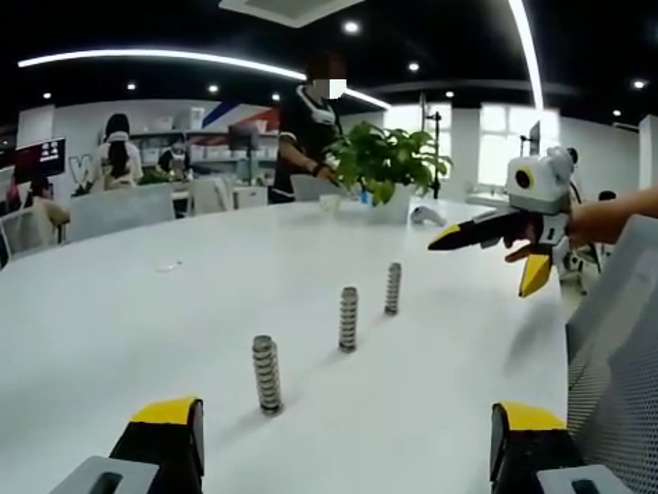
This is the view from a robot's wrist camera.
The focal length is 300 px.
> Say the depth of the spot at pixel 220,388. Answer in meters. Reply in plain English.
About 0.20 m from the camera.
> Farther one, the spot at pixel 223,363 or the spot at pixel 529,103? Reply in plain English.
The more distant is the spot at pixel 529,103.
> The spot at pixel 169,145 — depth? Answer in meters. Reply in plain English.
Around 3.84 m.
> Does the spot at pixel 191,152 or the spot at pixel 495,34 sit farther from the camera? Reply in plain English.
That's the spot at pixel 191,152.
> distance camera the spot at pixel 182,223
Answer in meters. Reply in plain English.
The spot at pixel 182,223 sits about 0.94 m away.
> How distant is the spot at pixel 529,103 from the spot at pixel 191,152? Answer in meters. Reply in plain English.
Around 5.48 m, point to point.
